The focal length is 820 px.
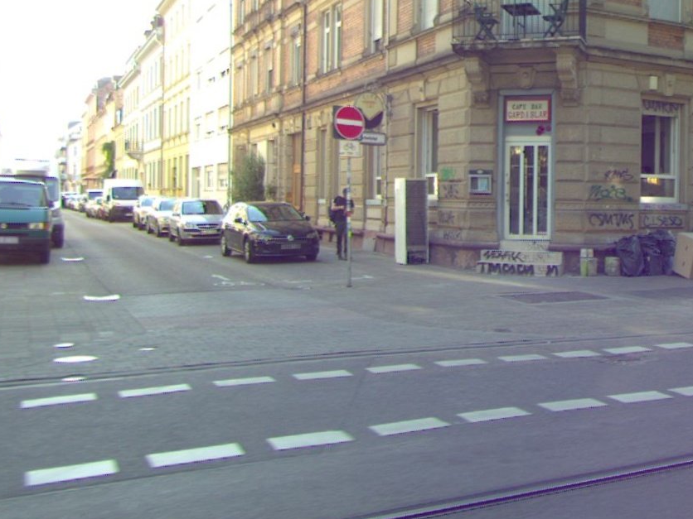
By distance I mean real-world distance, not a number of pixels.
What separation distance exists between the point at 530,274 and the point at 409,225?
4180 millimetres

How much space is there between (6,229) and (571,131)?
41.2 feet

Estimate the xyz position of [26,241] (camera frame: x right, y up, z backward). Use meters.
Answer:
(-6.95, 0.44, -19.68)

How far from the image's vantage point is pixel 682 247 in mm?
15928

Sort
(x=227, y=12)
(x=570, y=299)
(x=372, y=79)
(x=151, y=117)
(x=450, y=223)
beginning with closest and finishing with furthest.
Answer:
(x=570, y=299)
(x=450, y=223)
(x=372, y=79)
(x=227, y=12)
(x=151, y=117)

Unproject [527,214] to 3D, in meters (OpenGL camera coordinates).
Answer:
(3.96, 0.93, -17.53)

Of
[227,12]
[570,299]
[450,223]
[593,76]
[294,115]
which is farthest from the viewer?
[227,12]

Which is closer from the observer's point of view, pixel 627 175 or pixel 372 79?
pixel 627 175

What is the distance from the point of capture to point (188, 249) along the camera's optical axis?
77.0ft

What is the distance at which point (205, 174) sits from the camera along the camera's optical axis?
47037 millimetres

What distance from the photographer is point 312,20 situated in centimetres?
2779

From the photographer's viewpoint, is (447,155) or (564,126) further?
(447,155)

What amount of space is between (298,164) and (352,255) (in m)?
10.2

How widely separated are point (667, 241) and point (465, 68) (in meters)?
5.66

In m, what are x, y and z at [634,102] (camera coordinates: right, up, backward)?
(6.34, 3.34, -17.14)

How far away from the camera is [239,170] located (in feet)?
112

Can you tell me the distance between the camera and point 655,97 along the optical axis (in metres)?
17.6

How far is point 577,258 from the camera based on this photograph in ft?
54.2

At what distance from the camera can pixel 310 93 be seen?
90.8 feet

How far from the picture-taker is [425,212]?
19.8m

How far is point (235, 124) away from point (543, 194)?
77.7 feet

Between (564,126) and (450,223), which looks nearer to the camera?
(564,126)

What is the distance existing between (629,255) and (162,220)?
20.7 meters
